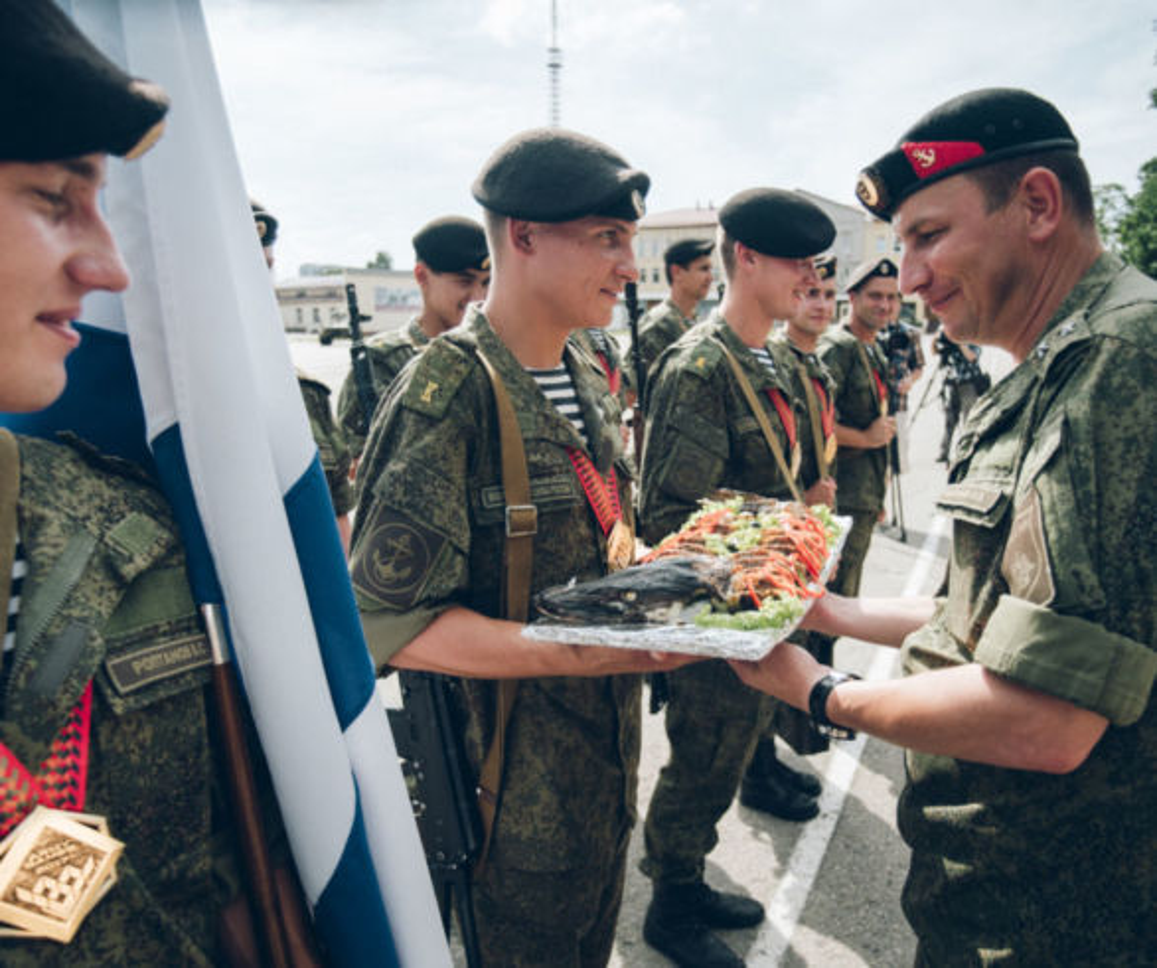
- How far is the wristwatch at 822,706 located from the platter of food at 705,583 in centimeters? No need to be exact. Digits only.
= 21
- Tell me the distance between the camera and the camouflage trousers at 699,767. (Unit: centimeters) No need to be exact. Digits only.
= 176
- whats closer to the camera the camouflage uniform at 672,492 or the platter of food at 705,583
= platter of food
- Estimate how far the camouflage uniform at 672,492 lies from the point at 605,783 in the physical scene. (Unit: centimeters) No need to be exact. Digits only.
= 70
- Give me the range from the camera to the wristwatch at 822,706. (Unit: centimeters) No need to be exact. Digits only.
= 116
- How much is the distance from the point at 1045,289 to the camouflage trousers at 699,767 in centimeters? No need to be exact. Digits only.
= 107
